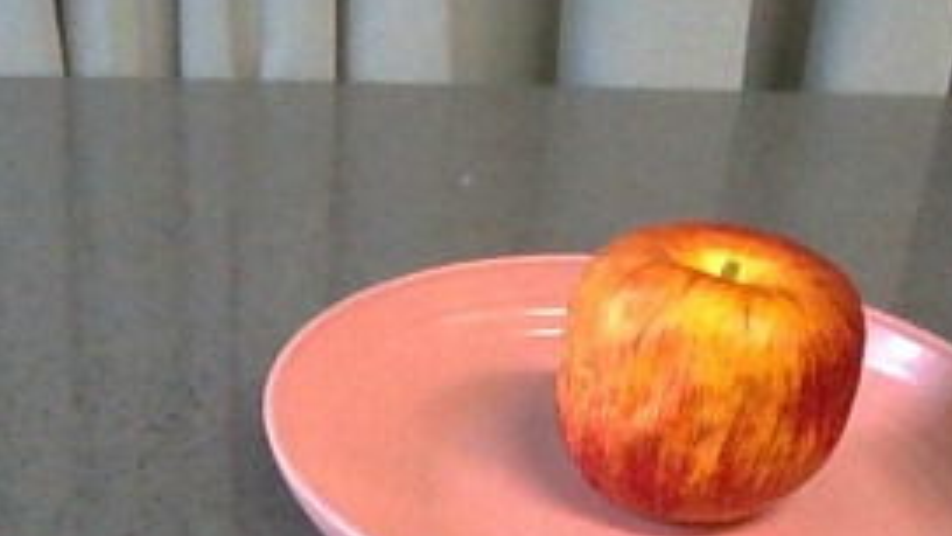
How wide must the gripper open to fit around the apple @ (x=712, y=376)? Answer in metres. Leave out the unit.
0.064
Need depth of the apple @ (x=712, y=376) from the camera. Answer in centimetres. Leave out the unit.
29.9
